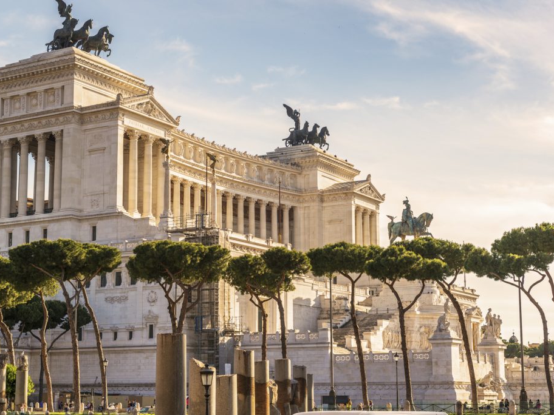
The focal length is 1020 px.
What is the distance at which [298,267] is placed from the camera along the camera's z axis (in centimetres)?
7732

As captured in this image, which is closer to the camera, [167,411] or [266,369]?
[167,411]

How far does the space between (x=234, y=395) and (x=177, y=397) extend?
5.83 meters

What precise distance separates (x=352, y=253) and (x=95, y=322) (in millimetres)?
20757

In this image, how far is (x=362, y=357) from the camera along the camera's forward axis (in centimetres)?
7276

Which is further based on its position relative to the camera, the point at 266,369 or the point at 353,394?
the point at 353,394

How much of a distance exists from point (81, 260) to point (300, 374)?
2704 centimetres

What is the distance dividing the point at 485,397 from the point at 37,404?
3444 cm

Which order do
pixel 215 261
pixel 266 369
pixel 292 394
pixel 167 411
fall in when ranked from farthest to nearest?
pixel 215 261 → pixel 292 394 → pixel 266 369 → pixel 167 411

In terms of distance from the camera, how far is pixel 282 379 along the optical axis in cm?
4303

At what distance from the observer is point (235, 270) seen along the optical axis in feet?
254

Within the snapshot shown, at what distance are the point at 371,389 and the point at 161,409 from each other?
53.2 metres

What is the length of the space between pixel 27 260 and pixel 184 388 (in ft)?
147

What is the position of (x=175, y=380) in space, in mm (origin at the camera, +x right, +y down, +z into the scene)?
(-2722, 4651, 27401)

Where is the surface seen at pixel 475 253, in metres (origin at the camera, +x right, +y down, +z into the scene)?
(15.26, 3.53, 78.40)

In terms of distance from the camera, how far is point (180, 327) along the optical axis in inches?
2842

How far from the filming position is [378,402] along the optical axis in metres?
77.3

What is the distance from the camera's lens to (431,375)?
77271 millimetres

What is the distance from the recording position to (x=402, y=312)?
74.0 metres

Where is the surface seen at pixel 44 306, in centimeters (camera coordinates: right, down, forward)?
(-1600, 684, 7010)

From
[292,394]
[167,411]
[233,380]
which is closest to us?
[167,411]

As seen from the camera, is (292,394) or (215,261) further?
(215,261)

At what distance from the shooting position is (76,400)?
63.8 m
